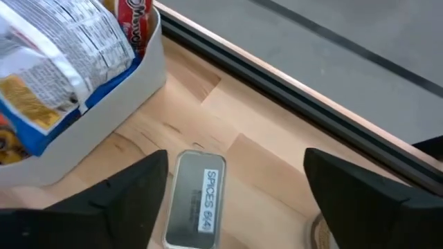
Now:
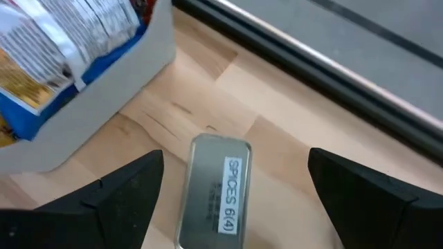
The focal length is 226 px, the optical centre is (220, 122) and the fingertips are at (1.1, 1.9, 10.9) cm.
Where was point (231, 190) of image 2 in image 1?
[209, 196]
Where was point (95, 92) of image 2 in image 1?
[95, 114]
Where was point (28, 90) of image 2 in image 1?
[40, 115]
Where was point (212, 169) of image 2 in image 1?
[194, 179]
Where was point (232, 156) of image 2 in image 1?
[210, 168]
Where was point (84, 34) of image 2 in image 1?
[89, 68]
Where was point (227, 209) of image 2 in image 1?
[205, 212]
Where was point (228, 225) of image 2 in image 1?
[206, 225]
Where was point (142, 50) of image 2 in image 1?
[137, 77]
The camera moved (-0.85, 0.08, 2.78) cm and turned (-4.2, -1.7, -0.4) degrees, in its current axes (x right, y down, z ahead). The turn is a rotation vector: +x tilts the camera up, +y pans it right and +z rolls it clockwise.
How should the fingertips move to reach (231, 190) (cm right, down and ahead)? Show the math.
Match in image 1: (209, 196)
Lens distortion: small
With the camera's turn undone = (209, 196) rotated by (4.2, 1.7, 0.4) degrees = (215, 178)
Disparity in x = 215 - 231 = -16 px
Pixels from centre = 215 - 220 = -5 px
Depth = (focal length · move right - pixels from centre · move ahead) / disparity = (226 · (-0.85) - (-5) · 2.78) / (-16) = (-192.1 - (-13.9)) / (-16) = -178.2 / (-16) = 11.1 cm
Right of the camera = (x - centre x) · depth / focal length = (231 - 220) · 11.1 / 226 = 0.5 cm
Down from the camera = (y - centre y) · depth / focal length = (190 - 122) · 11.1 / 226 = 3.3 cm
Offset = (right, down, depth) - fingertips = (0.5, 3.3, 11.1) - (1.1, 1.9, 10.9) = (-0.6, 1.4, 0.2) cm
Would the fingertips close on that exact spot? maybe
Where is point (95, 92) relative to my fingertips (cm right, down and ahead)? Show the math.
Match in image 1: (95, 114)
Lens distortion: small
With the camera's turn undone = (95, 114) rotated by (4.2, 1.7, 0.4) degrees = (103, 97)
Disparity in x = 103 - 95 = 8 px, too small to triangulate
Depth by eye ≈ 16.4 cm
Right of the camera = (x - centre x) · depth / focal length = (95 - 220) · 16.4 / 226 = -9.1 cm
Down from the camera = (y - centre y) · depth / focal length = (92 - 122) · 16.4 / 226 = -2.2 cm
Offset = (right, down, depth) - fingertips = (-9.1, -2.2, 16.4) - (1.1, 1.9, 10.9) = (-10.2, -4.1, 5.5) cm
Would the fingertips close on that exact spot? no
